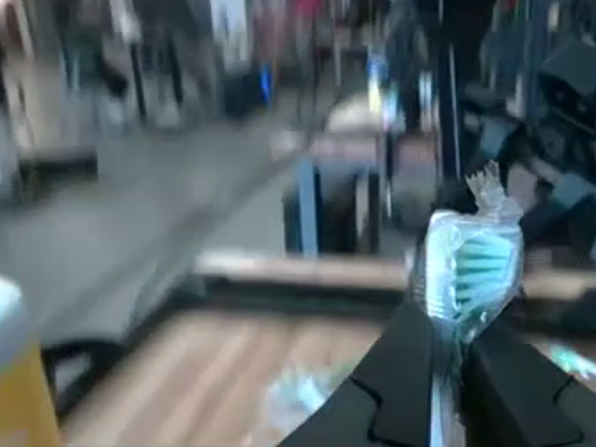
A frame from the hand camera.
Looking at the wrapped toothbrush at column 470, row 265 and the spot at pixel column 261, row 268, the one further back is the spot at pixel column 261, row 268.
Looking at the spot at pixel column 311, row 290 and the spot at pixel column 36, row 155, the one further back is the spot at pixel column 36, row 155.
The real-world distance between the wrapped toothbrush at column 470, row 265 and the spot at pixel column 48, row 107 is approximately 5.18 meters.
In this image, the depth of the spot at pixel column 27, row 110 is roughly 4.64 meters.
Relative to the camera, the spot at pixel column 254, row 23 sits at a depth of 4.90 meters.
